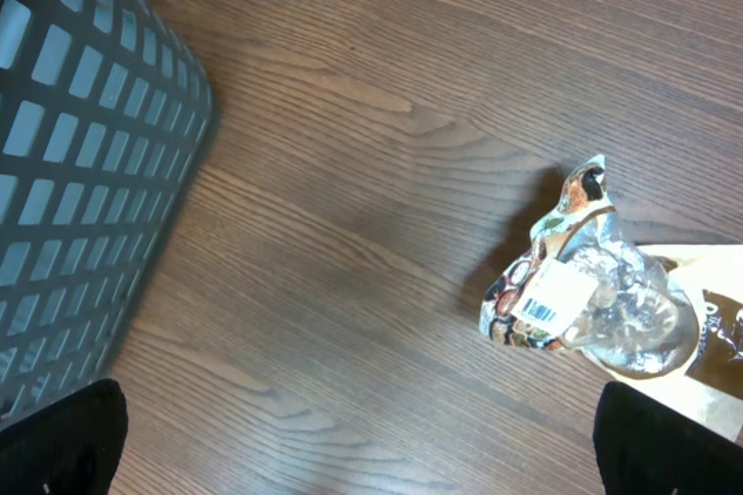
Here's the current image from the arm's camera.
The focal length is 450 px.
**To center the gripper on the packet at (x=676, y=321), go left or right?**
Right

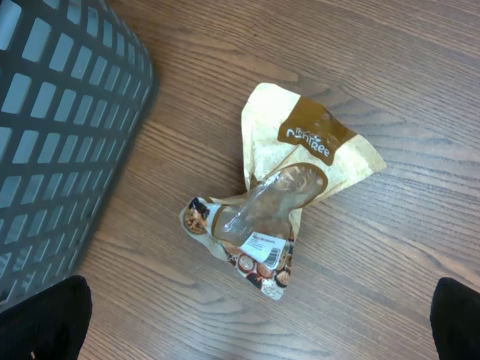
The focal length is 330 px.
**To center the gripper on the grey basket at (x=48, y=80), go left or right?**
Left

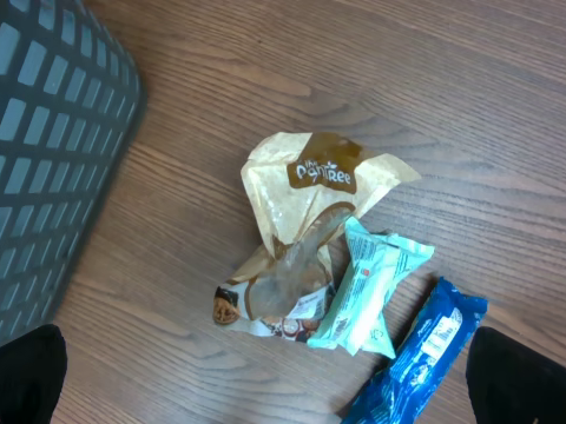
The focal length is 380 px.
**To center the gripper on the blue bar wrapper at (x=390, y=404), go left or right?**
Right

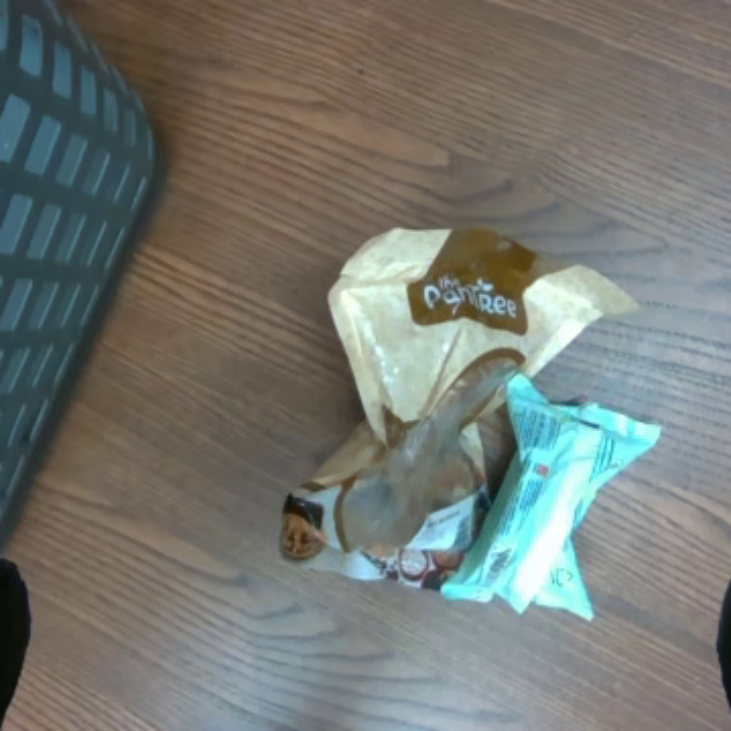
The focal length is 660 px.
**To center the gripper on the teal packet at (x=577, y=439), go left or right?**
Right

